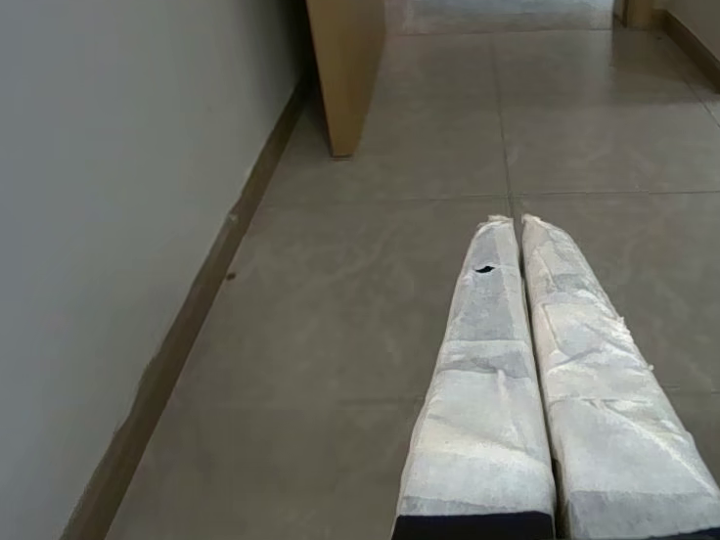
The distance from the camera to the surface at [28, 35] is 0.8 m.
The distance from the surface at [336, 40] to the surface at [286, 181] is 0.4 m.
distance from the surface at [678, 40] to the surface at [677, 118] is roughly 0.6 m
